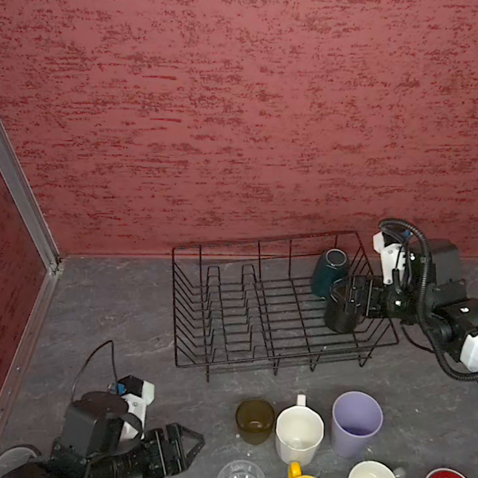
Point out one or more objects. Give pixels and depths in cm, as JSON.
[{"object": "dark green ceramic mug", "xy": [334, 265], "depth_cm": 105.0}, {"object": "black mug", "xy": [345, 320], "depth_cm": 105.7}, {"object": "olive green glass cup", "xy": [255, 421], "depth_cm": 93.0}, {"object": "white ceramic mug", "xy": [299, 429], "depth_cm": 88.3}, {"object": "lilac plastic cup", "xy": [356, 416], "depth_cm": 85.1}]
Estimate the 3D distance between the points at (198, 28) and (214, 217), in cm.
43.7
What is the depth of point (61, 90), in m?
0.925
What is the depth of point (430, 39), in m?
0.846
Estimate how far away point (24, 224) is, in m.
1.146
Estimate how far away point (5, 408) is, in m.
1.007
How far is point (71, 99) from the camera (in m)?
0.940
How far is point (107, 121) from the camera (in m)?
0.969
